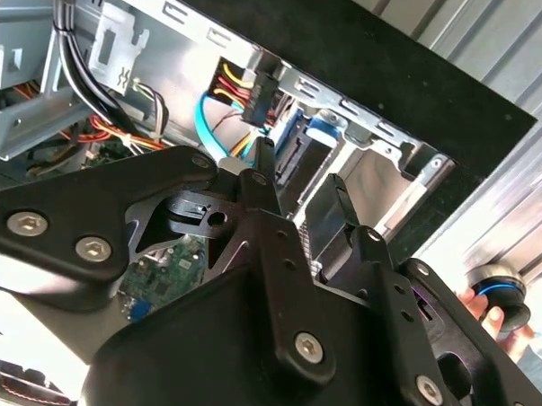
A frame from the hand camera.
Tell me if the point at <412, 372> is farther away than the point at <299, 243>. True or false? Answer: false
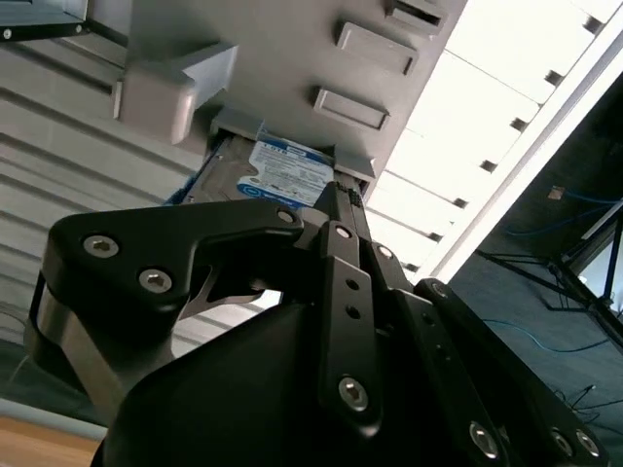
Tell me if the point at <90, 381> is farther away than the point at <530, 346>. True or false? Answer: false
